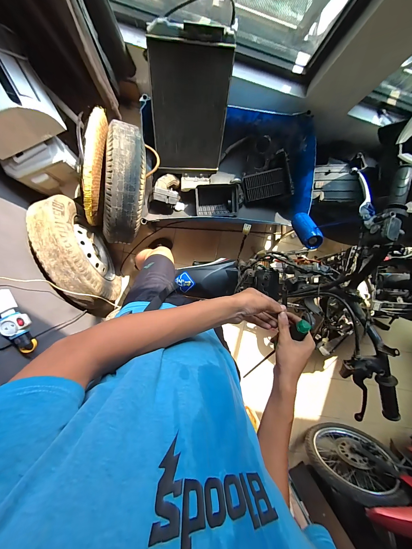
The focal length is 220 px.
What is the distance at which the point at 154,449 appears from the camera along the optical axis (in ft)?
0.614

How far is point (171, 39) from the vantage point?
2.895 feet

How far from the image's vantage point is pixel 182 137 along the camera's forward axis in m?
1.196

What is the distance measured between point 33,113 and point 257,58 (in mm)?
1093

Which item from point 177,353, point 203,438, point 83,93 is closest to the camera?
point 203,438

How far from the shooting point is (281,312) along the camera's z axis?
0.468 meters

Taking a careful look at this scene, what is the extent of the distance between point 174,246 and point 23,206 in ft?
2.690

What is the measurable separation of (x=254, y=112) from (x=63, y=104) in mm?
979

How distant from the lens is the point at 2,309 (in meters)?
0.607

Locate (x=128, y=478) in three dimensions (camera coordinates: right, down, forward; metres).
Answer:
(-0.056, 0.146, 0.157)

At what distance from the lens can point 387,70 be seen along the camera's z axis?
3.078ft

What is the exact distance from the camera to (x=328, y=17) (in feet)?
3.986

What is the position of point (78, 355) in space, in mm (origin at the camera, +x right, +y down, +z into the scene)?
(-149, 94, 256)

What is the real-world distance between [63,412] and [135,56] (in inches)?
67.49

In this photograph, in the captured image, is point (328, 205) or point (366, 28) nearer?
point (366, 28)

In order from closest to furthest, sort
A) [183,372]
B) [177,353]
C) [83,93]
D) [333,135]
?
[183,372] < [177,353] < [83,93] < [333,135]

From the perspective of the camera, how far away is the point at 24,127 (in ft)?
2.872

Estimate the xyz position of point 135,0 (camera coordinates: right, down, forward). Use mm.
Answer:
(-319, -1234, 990)

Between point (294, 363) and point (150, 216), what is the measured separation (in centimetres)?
110.2

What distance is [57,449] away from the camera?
0.575 feet

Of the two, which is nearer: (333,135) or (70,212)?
(70,212)

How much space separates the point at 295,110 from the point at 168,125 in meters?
0.724

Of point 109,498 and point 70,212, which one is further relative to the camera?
point 70,212
